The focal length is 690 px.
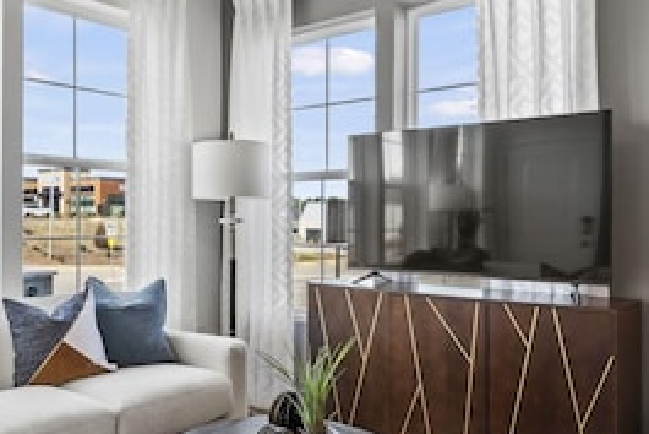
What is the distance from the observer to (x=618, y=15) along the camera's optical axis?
3.08 metres

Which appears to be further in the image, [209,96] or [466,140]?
[209,96]

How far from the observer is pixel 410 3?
12.2 ft

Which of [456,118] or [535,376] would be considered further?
[456,118]

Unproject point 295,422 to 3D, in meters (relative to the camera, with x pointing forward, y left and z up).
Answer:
(2.09, 0.10, -0.63)

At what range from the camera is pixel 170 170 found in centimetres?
389

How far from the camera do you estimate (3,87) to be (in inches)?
127

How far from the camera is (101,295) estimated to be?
314 cm

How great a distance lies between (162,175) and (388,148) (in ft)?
4.24

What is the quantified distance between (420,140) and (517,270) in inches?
29.1

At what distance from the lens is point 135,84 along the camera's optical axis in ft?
12.3

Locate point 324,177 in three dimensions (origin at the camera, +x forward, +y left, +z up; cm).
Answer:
(408, 3, 22)

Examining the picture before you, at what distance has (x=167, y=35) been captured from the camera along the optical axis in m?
3.90

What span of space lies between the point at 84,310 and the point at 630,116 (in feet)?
8.02

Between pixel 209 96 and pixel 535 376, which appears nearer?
pixel 535 376

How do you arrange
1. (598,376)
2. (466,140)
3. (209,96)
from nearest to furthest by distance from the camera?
(598,376)
(466,140)
(209,96)

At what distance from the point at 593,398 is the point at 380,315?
91cm

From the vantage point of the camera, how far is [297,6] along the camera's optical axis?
4111mm

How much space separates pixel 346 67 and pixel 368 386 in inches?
72.2

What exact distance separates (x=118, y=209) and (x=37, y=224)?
0.53 metres

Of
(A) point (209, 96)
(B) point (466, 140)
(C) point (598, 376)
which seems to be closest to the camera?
(C) point (598, 376)

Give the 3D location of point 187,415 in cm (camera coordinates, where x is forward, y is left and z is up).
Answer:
(279, 58, -83)

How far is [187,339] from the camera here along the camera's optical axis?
10.6 feet
